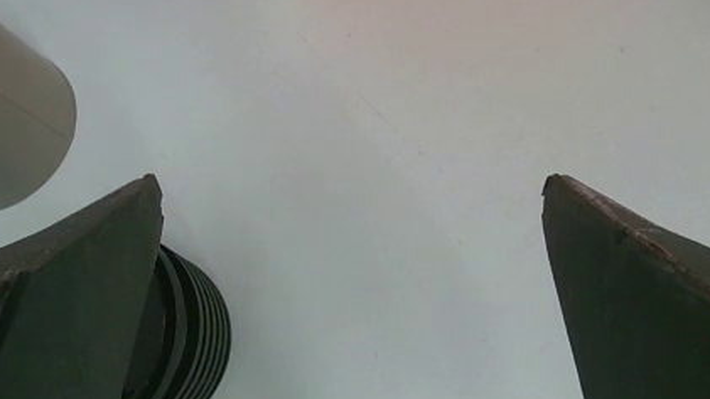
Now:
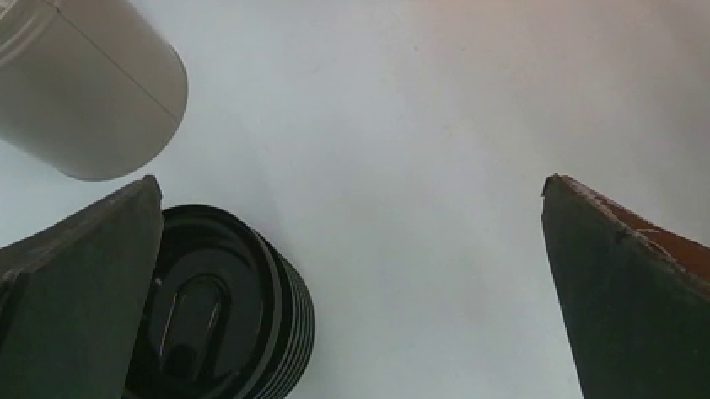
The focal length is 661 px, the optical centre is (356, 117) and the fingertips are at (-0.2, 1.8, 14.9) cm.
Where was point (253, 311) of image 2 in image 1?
[155, 320]
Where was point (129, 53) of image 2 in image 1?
[2, 74]
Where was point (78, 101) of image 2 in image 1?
out of view
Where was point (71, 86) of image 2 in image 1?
out of view
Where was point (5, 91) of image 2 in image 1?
out of view
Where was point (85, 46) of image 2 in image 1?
out of view
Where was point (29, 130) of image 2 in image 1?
out of view
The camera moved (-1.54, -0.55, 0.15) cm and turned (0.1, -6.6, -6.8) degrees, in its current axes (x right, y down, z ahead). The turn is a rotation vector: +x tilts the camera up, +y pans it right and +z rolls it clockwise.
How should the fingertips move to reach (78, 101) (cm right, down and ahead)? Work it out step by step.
Match in image 1: out of view, so can't triangulate
Depth ≈ 32.3 cm
Right of the camera = (x - centre x) · depth / focal length = (78 - 356) · 32.3 / 661 = -13.6 cm
Down from the camera = (y - centre y) · depth / focal length = (101 - 117) · 32.3 / 661 = -0.8 cm
From the fingertips = (right, down, depth) - fingertips = (-13.6, -0.8, 32.3) - (-0.2, 1.8, 14.9) = (-13.4, -2.6, 17.4) cm
Would the fingertips close on that exact spot? no
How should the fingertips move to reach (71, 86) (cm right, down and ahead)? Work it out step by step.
Match in image 1: out of view, so can't triangulate
Depth ≈ 31.5 cm
Right of the camera = (x - centre x) · depth / focal length = (71 - 356) · 31.5 / 661 = -13.6 cm
Down from the camera = (y - centre y) · depth / focal length = (86 - 117) · 31.5 / 661 = -1.5 cm
From the fingertips = (right, down, depth) - fingertips = (-13.6, -1.5, 31.5) - (-0.2, 1.8, 14.9) = (-13.4, -3.3, 16.6) cm
Would the fingertips close on that exact spot? no
